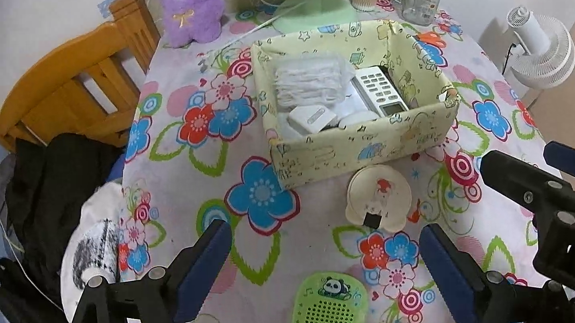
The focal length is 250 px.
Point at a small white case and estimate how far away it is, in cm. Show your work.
Position in the image: (311, 118)
Opposite edges: (290, 124), (334, 113)
Size in pixels = sqrt((334 - 290)^2 + (124 - 113)^2) = 45 px
Real size: about 5.4 cm
Depth = focal length * real size / size in pixels = 250 * 5.4 / 45 = 30.0 cm
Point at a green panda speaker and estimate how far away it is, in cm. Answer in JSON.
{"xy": [329, 314], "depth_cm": 20.5}
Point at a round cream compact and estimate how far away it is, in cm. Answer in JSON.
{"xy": [380, 194], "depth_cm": 26.6}
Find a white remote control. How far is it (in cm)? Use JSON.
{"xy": [378, 90], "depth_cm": 31.5}
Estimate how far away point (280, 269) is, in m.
0.23
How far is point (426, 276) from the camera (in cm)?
23.0
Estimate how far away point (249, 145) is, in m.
0.30
